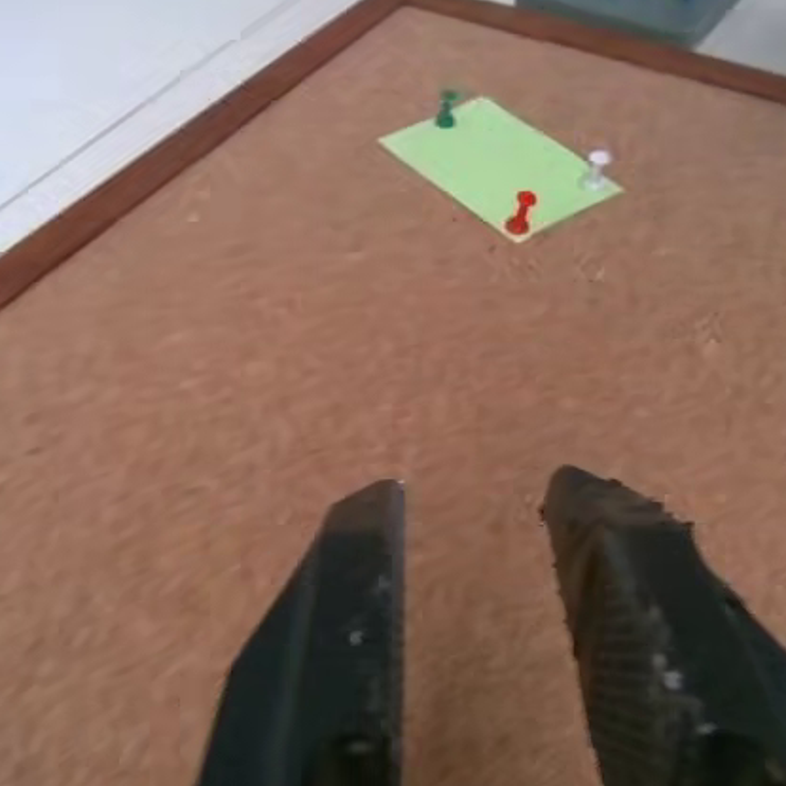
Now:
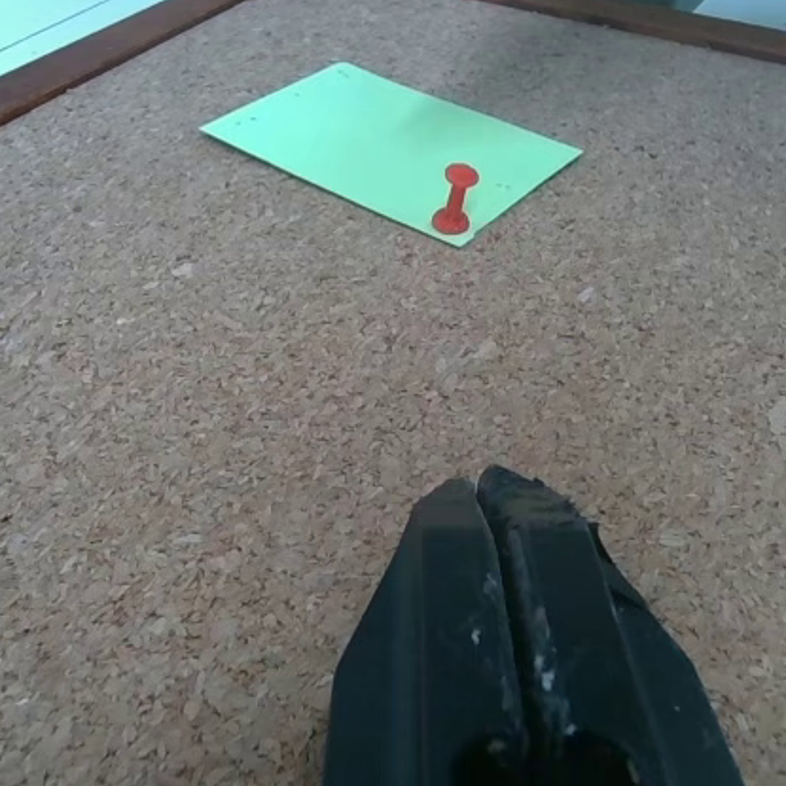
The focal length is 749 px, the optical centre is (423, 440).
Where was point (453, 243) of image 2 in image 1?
[516, 240]
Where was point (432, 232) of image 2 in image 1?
[504, 231]
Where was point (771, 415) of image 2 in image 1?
[706, 350]
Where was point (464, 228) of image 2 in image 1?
[525, 230]
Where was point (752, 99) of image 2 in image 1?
[730, 130]
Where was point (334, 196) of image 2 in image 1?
[442, 206]
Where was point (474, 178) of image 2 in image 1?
[533, 195]
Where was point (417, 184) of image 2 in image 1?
[495, 198]
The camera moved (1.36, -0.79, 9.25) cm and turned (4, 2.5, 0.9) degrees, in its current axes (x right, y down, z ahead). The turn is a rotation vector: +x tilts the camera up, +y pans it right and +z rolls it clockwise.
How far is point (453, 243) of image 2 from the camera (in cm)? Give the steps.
Same point in image 1: (516, 240)
Lens distortion: small
Without the rotation = (516, 240) rotated by (-4, -2.5, -0.9) degrees = (479, 295)
Disparity in y = 295 - 243 = 52 px
Pixels from centre = 295 - 440 = -145 px
Depth = (focal length * move down - pixels from centre * move ahead) / disparity = (749 * (-0.79) - (-145) * 9.25) / 52 = (-591.71 - (-1341.25)) / 52 = 749.54 / 52 = 14.4 cm
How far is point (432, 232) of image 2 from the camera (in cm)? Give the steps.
Same point in image 1: (504, 231)
Lens distortion: small
Without the rotation = (504, 231) rotated by (-4, -2.5, -0.9) degrees = (467, 286)
Disparity in y = 286 - 232 = 54 px
Pixels from centre = 286 - 440 = -154 px
Depth = (focal length * move down - pixels from centre * move ahead) / disparity = (749 * (-0.79) - (-154) * 9.25) / 54 = (-591.71 - (-1424.5)) / 54 = 832.79 / 54 = 15.4 cm
